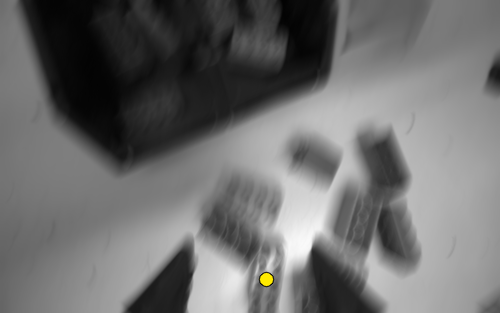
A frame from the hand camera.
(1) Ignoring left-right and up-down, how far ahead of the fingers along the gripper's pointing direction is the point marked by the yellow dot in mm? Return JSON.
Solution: {"result_mm": 49}
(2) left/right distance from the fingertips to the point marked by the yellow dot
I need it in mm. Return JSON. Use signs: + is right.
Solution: {"right_mm": 18}
